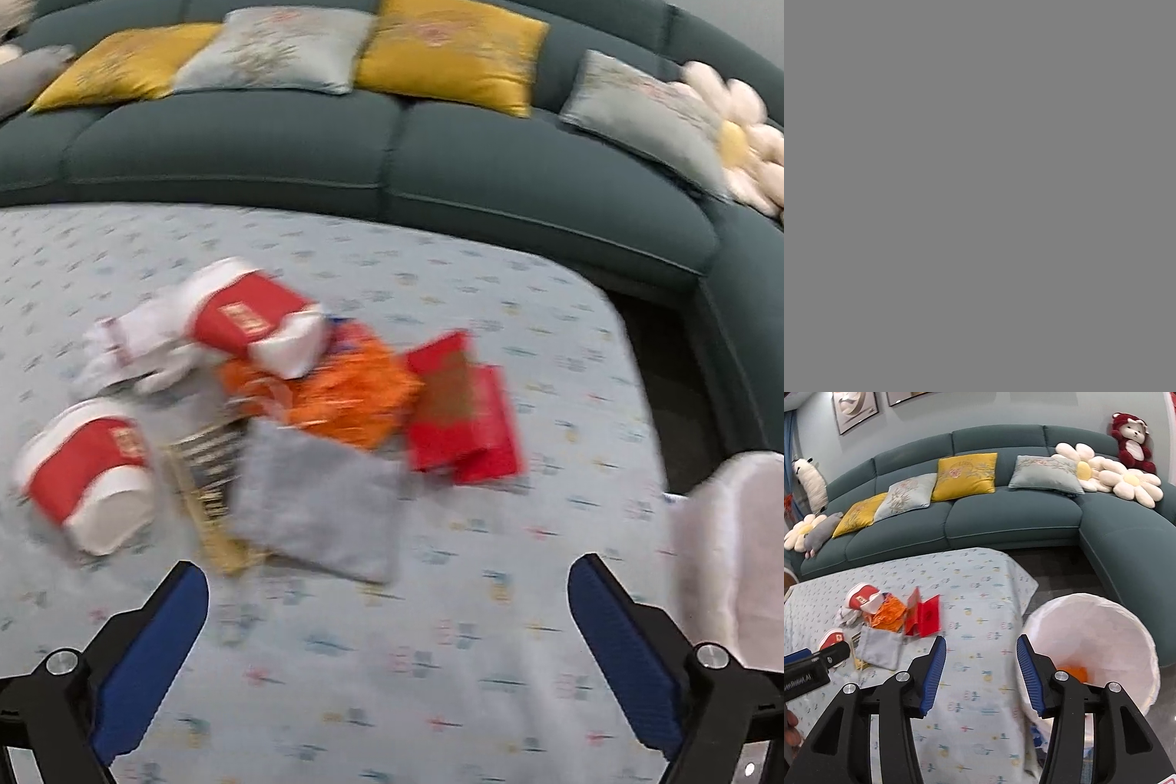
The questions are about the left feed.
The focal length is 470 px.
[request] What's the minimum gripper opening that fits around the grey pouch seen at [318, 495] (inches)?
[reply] Around 3.9 inches
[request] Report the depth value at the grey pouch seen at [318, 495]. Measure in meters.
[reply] Around 0.262 meters
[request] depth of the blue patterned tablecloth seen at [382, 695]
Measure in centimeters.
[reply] Around 21.8 centimeters
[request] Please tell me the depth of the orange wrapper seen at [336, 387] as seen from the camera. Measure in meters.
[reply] Around 0.274 meters
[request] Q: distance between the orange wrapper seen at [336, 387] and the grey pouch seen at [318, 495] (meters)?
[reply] Around 0.063 meters
